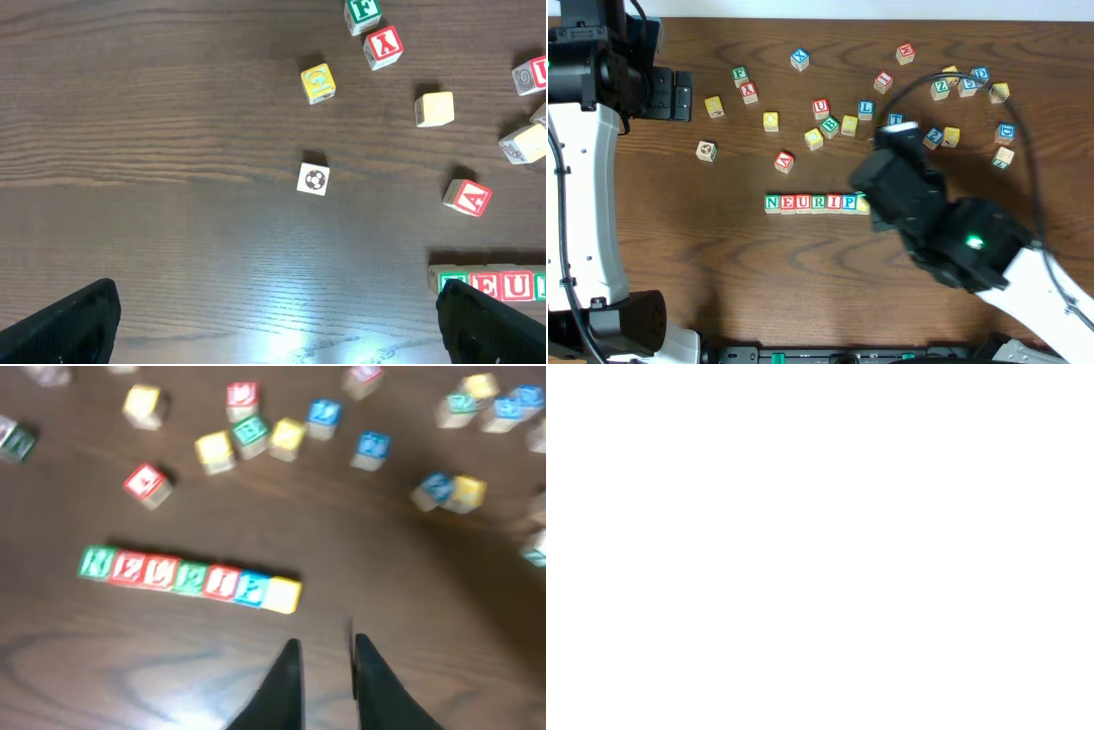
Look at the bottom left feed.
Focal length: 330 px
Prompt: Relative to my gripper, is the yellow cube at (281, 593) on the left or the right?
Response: Left

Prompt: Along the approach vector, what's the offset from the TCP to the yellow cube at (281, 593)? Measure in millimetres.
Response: 207 mm

